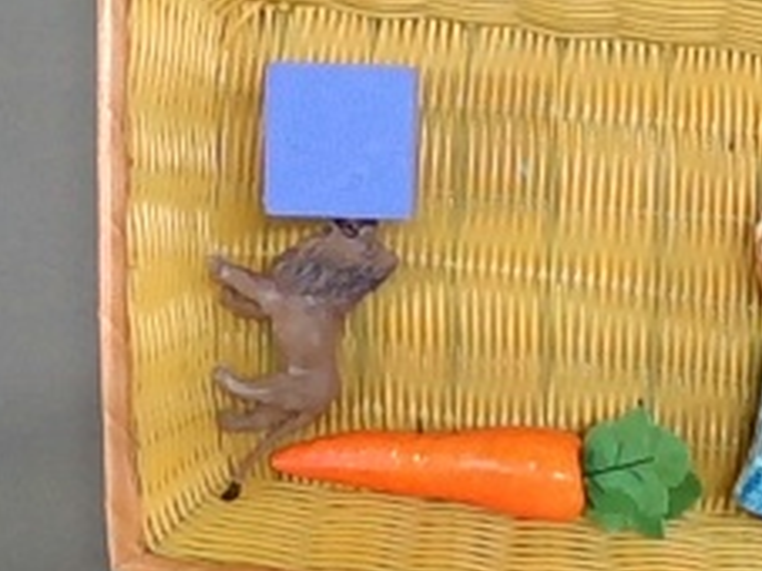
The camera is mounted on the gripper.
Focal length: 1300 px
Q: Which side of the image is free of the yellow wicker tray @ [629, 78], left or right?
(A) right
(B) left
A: B
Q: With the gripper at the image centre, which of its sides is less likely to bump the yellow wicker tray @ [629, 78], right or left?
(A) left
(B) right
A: A
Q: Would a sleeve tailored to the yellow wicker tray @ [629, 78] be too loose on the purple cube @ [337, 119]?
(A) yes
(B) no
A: A
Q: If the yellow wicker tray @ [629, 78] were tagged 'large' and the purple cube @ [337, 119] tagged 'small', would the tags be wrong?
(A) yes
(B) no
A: B
